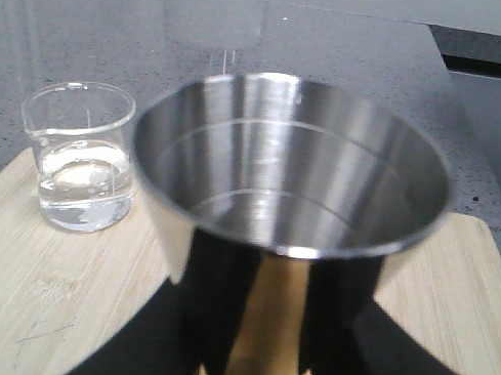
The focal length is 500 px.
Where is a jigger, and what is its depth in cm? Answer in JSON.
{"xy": [286, 182], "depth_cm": 10.5}
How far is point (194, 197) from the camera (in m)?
0.099
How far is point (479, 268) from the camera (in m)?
0.261
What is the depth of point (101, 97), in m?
0.258
